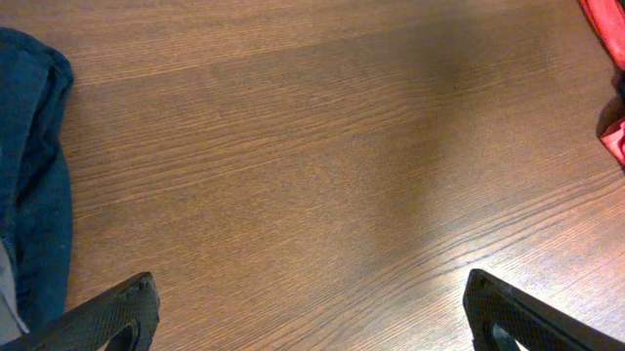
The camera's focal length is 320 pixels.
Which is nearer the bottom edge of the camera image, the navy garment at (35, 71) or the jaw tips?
The jaw tips.
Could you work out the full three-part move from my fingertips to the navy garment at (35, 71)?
19.3 cm left; 4.1 cm up; 15.8 cm forward.
